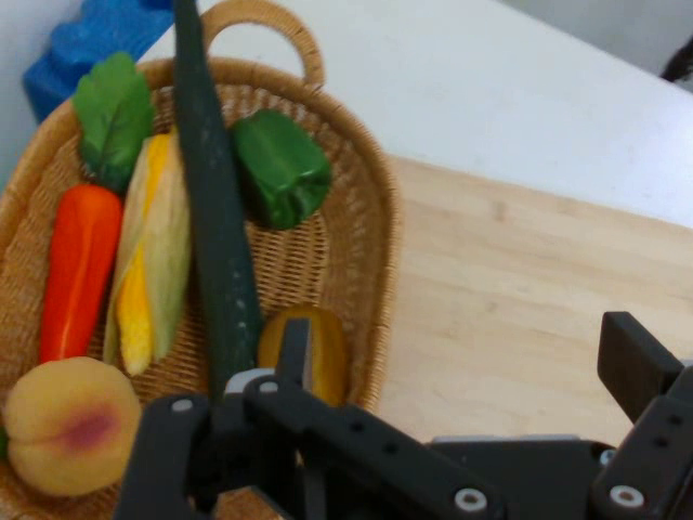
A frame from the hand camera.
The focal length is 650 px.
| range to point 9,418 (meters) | 0.375 |
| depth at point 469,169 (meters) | 0.618 |
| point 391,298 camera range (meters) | 0.442 |
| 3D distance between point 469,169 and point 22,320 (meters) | 0.397 |
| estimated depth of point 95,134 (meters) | 0.484 |
